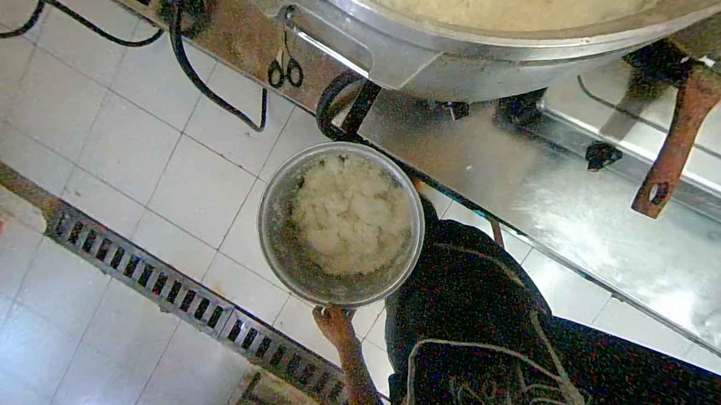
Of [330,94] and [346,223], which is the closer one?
[330,94]

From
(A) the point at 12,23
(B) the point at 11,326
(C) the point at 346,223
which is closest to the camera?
(C) the point at 346,223

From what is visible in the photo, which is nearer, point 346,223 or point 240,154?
point 346,223

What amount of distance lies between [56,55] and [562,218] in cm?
170.8

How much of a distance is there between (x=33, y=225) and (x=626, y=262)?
2.24 metres

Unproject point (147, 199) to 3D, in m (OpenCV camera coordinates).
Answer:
(-0.934, -0.015, 1.447)

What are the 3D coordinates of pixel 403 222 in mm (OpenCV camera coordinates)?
(101, 48, 784)

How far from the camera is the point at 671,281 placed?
0.58m

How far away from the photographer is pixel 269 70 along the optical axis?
0.59 m

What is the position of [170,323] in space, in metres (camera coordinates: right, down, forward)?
(-0.904, 0.577, 1.570)

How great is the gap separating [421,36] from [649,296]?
0.67 m

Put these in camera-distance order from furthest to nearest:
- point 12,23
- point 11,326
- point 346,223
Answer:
point 11,326
point 12,23
point 346,223

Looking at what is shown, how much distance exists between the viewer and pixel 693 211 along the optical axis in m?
0.57

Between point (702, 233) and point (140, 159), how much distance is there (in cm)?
191.4

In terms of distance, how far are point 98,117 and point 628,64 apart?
1.87 meters

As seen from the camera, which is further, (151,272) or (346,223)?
(151,272)

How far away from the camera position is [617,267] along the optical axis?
59.5 centimetres

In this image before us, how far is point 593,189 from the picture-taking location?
0.58 metres

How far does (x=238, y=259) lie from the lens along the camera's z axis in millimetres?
1466

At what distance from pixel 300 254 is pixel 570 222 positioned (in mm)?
570

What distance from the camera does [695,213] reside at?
56.7cm

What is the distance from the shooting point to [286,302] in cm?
147.4

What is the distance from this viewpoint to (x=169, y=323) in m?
1.57
